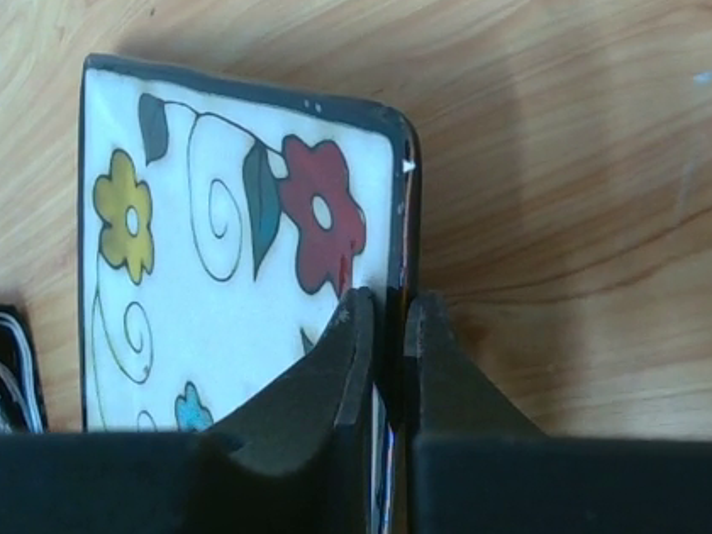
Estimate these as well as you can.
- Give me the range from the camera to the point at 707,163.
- 13.3 cm
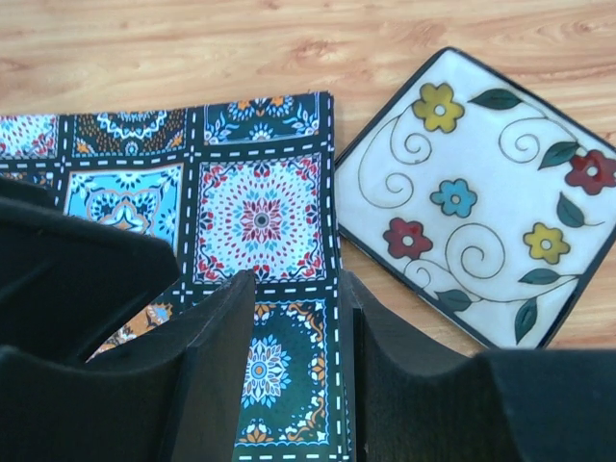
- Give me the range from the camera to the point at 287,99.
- 35.1 cm
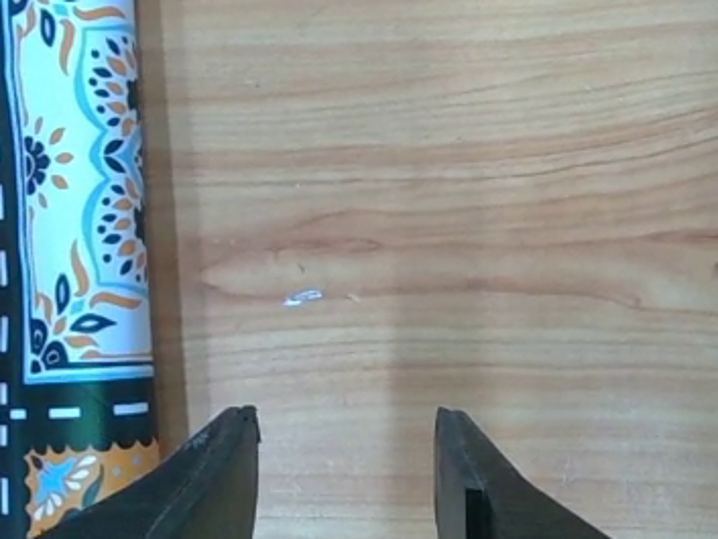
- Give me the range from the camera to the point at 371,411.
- 21.0 cm
